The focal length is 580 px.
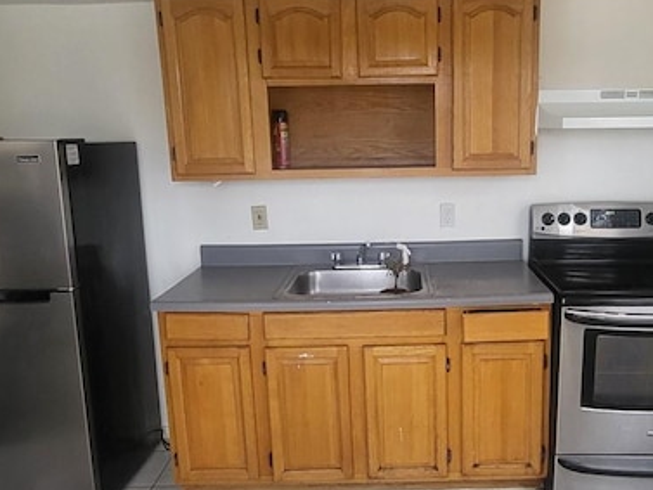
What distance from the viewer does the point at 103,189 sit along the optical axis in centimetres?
254

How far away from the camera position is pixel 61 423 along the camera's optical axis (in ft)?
7.88

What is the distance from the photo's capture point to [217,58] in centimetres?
247

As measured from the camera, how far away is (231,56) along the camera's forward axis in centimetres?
246

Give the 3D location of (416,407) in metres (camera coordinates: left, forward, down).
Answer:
(-0.37, 2.30, 0.65)

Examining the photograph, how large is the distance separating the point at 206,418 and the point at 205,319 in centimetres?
41

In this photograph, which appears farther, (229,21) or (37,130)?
(37,130)

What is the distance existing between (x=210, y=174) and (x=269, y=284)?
0.53 metres

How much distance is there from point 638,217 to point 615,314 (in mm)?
734

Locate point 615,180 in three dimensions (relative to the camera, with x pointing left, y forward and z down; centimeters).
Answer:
(-138, 260, -31)

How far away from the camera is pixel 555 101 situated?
2247 millimetres

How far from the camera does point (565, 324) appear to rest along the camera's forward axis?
6.84 feet

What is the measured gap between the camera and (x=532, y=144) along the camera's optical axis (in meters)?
2.35

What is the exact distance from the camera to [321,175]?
8.25 ft

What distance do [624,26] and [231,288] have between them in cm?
210

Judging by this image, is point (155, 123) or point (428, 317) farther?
point (155, 123)

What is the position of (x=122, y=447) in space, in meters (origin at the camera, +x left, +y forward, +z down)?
(0.87, 2.67, 0.88)

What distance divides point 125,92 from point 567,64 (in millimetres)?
2035

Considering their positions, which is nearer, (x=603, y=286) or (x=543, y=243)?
(x=603, y=286)

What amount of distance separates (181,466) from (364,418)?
774mm

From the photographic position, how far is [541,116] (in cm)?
228
